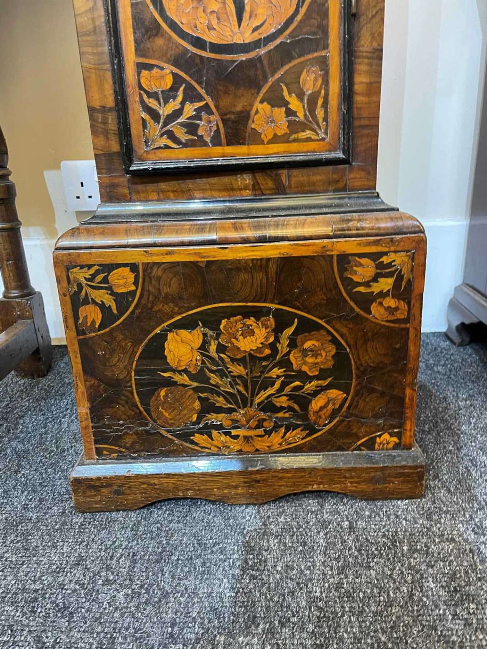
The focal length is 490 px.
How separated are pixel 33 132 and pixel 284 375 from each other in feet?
2.99

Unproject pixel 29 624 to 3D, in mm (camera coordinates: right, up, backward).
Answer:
(-251, -351, -578)

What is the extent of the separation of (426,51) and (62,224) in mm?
959

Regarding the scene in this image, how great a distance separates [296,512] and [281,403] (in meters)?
0.17

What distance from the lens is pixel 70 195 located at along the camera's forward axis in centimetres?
121

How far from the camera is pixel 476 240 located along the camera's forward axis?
1.20 m

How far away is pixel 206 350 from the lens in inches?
27.2

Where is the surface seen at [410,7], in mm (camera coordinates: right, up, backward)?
(370, 703, -1098)

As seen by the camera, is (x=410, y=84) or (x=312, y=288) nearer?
(x=312, y=288)

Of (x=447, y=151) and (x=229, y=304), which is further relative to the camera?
(x=447, y=151)

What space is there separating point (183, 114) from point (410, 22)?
75 centimetres

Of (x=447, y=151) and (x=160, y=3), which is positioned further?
(x=447, y=151)

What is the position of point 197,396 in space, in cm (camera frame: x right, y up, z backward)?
(-7, -10, -71)

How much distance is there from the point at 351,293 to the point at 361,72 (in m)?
0.29

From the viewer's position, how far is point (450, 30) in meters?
1.11

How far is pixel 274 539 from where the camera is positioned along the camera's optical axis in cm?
69

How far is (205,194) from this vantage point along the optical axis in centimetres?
70

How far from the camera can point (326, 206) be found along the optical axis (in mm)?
682

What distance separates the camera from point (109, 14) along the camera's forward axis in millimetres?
616

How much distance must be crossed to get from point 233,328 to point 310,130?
0.29 m

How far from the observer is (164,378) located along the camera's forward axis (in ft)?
2.31
